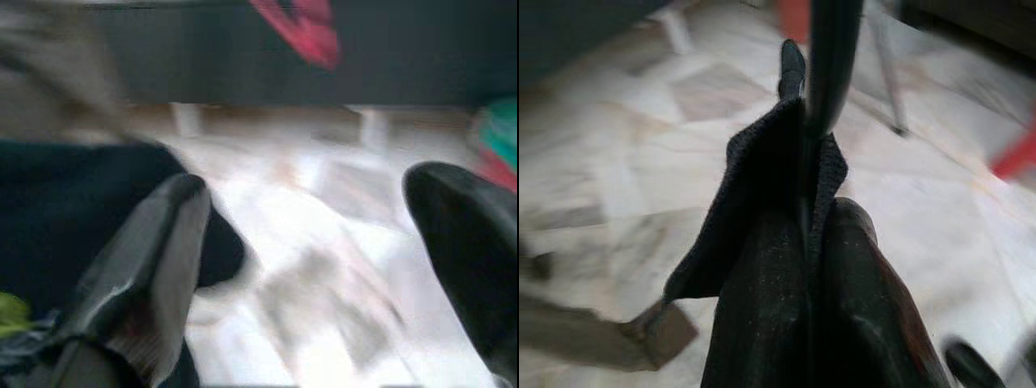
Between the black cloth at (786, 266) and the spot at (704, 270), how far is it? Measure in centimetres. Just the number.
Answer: 3.4
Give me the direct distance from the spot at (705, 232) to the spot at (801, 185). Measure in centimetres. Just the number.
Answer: 2.6
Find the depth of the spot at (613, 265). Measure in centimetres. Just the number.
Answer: 78.4
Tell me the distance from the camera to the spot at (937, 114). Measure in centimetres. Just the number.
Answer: 94.4
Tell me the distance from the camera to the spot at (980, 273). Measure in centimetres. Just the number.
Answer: 72.3
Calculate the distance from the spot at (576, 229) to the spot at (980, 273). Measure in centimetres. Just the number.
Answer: 97.1
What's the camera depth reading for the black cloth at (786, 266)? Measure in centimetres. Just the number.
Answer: 5.9
